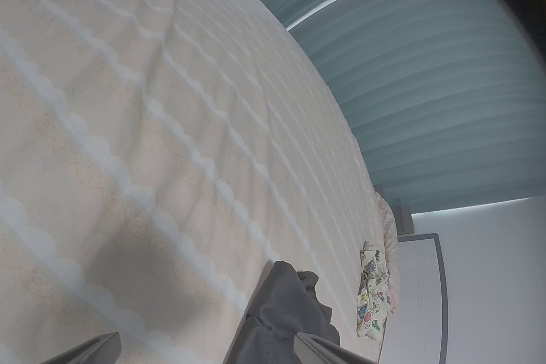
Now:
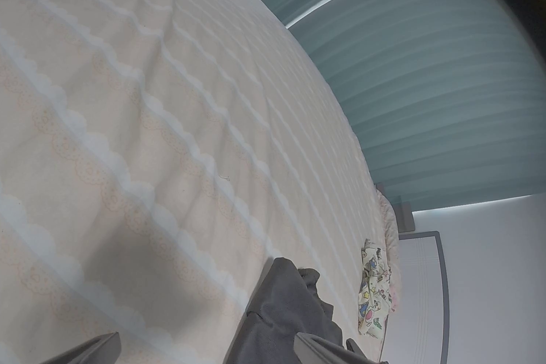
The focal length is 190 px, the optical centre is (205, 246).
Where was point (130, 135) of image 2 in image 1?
[131, 139]
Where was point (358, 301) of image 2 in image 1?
[356, 303]
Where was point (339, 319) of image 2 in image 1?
[337, 322]
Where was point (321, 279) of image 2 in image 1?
[319, 282]
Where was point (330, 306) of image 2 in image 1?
[329, 309]
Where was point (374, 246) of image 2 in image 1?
[373, 248]
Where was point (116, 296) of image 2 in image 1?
[116, 299]
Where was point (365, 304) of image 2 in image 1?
[364, 306]
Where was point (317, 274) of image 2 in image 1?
[316, 277]
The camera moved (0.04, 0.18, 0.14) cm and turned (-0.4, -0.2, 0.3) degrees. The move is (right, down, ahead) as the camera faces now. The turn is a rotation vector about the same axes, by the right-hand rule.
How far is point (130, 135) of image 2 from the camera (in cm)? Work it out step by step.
In image 1: (131, 139)
Lens distortion: too large to triangulate
Estimated depth ≈ 13.5 cm
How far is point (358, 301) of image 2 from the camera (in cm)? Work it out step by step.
In image 1: (356, 303)
Lens distortion: too large to triangulate
Estimated depth ≈ 47.7 cm
